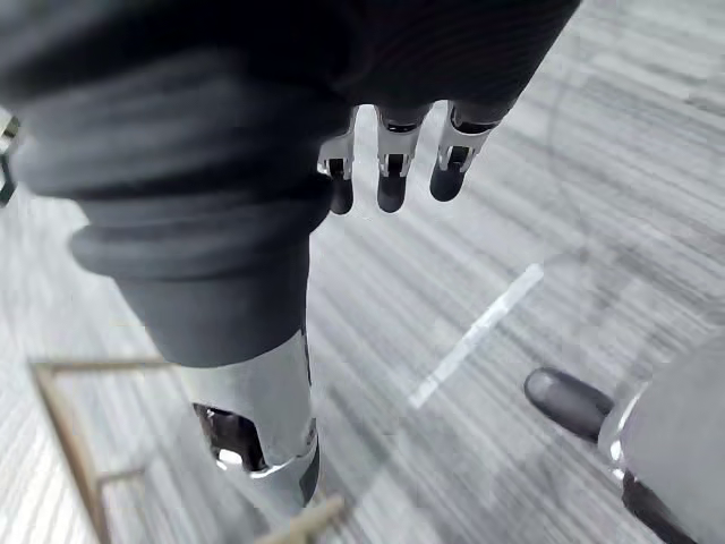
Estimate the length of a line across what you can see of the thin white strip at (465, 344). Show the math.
True size ≈ 31.7 cm
Edge pixels: (410, 405), (539, 266)
Apparent size = √((539 - 410)² + (405 - 266)²) = 190 px
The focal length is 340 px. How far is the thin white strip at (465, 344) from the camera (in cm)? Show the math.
Depth = focal length × true size / apparent size = 340 × 31.7 / 190 = 56.7 cm
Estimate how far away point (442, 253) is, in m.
0.637
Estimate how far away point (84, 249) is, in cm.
5.1
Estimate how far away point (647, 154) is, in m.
0.526
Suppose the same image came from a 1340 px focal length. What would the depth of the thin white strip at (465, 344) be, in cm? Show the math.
Depth = focal length × true size / apparent size = 1340 × 31.7 / 190 = 223.6 cm
